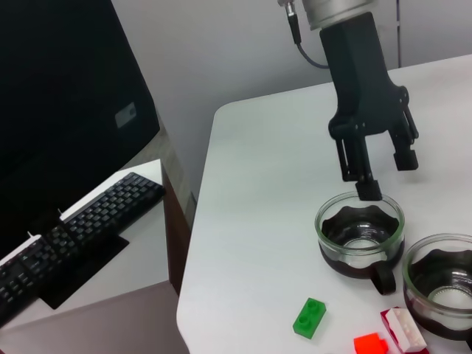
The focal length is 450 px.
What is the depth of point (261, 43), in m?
0.681
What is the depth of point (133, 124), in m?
0.866
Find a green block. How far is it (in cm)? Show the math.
Location: (310, 316)
Endpoints: (300, 335), (318, 301)
Size in pixels = √((318 − 300)² + (335 − 301)²) = 38 px
True size ≈ 3.2 cm
Distance = focal length × true size / size in pixels = 450 × 3.2 / 38 = 37.9 cm
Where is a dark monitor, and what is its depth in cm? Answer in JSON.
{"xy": [59, 110], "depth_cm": 72.6}
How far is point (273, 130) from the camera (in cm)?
62.4
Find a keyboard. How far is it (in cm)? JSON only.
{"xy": [82, 228], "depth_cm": 83.6}
